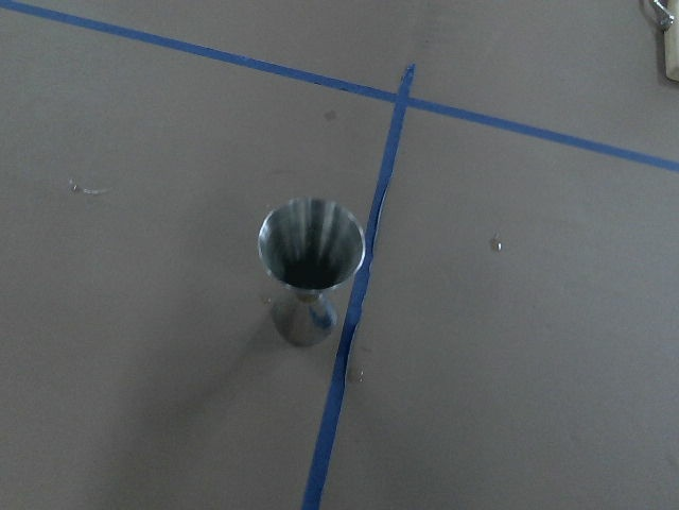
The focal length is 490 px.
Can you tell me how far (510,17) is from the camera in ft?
1.51

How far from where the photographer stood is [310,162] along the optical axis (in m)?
0.38

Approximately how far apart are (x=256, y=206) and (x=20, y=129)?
0.614 ft

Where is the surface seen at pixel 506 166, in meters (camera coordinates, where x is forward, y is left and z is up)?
(0.392, -0.132, 0.073)

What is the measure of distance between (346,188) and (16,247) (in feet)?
0.75

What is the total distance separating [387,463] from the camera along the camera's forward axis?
29.5 cm

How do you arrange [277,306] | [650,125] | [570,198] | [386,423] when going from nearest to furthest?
[386,423], [277,306], [570,198], [650,125]

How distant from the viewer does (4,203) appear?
13.43 inches

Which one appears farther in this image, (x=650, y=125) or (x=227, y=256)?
(x=650, y=125)

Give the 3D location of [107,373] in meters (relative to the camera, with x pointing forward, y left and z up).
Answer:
(0.302, 0.142, -0.071)

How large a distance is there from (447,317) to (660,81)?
0.31 meters

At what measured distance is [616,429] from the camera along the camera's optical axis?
31.6 cm

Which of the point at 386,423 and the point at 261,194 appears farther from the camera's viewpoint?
the point at 261,194

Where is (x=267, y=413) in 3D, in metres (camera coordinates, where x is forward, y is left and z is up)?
(0.301, 0.044, -0.095)

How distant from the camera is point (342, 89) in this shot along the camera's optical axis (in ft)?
1.34

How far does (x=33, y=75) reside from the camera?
0.39 m

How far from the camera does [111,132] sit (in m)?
0.37

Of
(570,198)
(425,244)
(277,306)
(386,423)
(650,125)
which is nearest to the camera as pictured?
(386,423)

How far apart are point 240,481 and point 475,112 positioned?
32.8 centimetres

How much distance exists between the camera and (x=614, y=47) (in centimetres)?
45.7

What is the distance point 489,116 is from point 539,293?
15.6cm

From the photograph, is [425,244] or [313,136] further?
[313,136]

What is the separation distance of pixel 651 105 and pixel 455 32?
0.18 m
